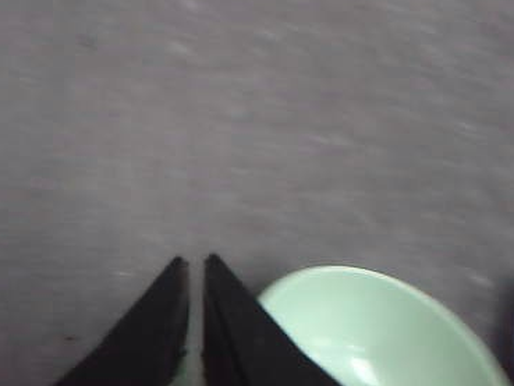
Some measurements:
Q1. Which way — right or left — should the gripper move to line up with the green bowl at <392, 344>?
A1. right

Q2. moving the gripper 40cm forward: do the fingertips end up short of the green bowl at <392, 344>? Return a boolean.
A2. false

